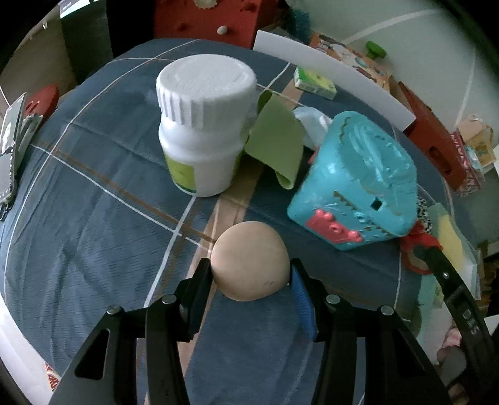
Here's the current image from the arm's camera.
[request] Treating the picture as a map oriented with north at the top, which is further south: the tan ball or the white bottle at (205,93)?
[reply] the tan ball
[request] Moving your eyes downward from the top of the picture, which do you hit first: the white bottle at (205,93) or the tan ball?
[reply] the white bottle
